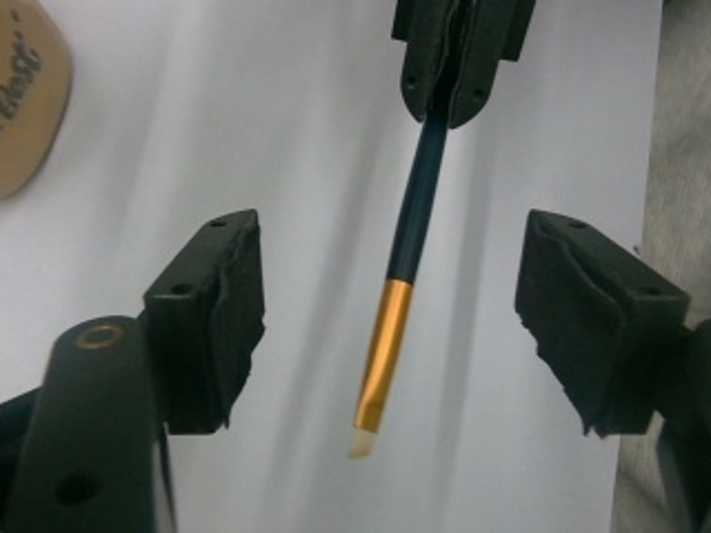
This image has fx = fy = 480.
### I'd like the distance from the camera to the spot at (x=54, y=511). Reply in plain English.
Approximately 47 mm.

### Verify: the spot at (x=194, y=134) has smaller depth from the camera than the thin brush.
no

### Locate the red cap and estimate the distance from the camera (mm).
No red cap in view, so I can't say.

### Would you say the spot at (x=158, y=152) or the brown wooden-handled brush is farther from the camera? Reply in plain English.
No brown wooden-handled brush in view, so I can't say.

